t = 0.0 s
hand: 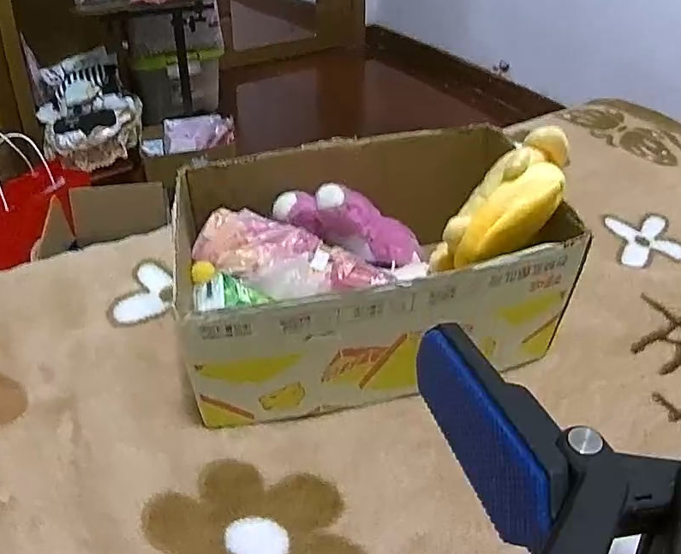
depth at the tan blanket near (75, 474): 27.9 cm
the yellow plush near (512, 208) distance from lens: 28.4 cm
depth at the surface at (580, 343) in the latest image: 37.6 cm
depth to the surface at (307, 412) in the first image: 33.2 cm
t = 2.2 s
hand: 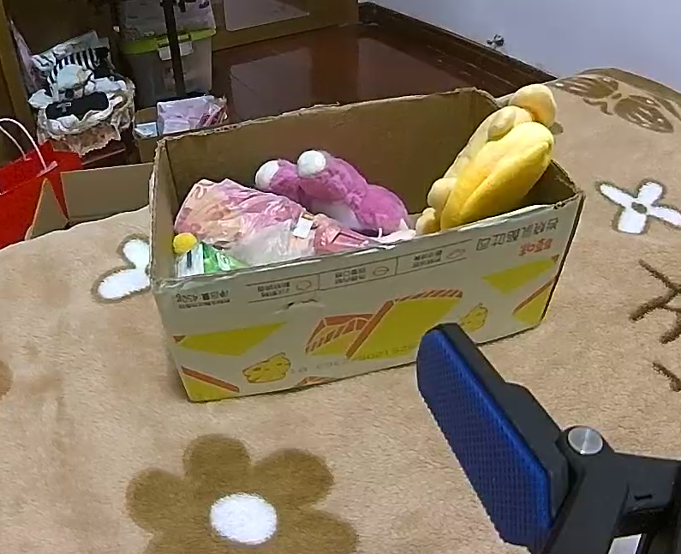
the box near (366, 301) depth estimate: 28.2 cm
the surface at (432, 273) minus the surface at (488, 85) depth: -147.5 cm
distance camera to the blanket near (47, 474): 26.1 cm
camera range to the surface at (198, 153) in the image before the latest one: 123.3 cm
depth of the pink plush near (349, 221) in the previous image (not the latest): 34.8 cm
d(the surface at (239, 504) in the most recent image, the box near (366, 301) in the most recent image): 13.0 cm
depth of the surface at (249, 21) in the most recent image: 197.6 cm
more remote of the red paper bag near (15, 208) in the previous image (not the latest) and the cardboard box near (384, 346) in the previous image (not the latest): the red paper bag
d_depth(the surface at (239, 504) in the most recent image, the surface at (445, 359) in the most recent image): 16.0 cm
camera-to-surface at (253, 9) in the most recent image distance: 195.1 cm
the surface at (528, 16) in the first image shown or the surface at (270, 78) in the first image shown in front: the surface at (528, 16) in the first image shown
